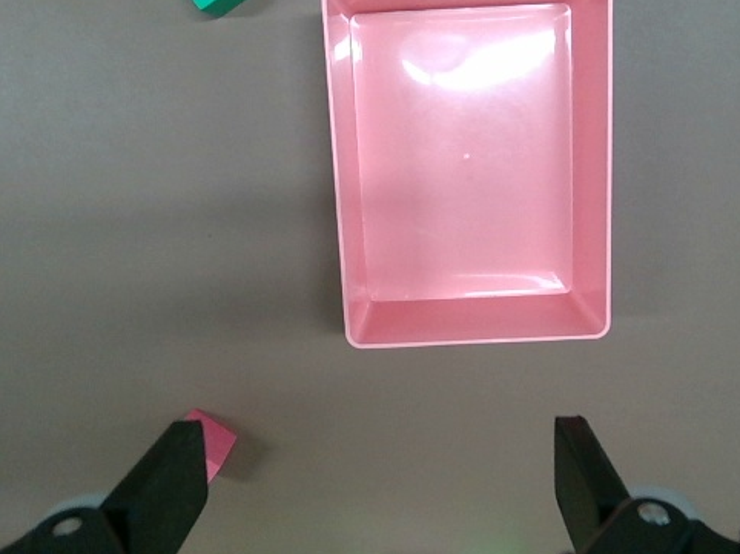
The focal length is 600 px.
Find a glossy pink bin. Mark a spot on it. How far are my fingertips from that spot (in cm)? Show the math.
Where the fingertips would meet: at (380, 425), depth: about 16.4 cm
Glossy pink bin: at (469, 83), depth: about 60.1 cm
Forward = object depth - fingertip depth = 60.1 - 16.4 = 43.7 cm
Right of the fingertips: about 6.0 cm
Down from the fingertips: about -18.7 cm
Straight-line distance = sqrt(forward^2 + right^2 + down^2) = sqrt(43.7^2 + 6.0^2 + (-18.7)^2) = 47.9 cm
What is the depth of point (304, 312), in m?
0.65
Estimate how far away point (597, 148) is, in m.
0.54
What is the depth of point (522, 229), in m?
0.63
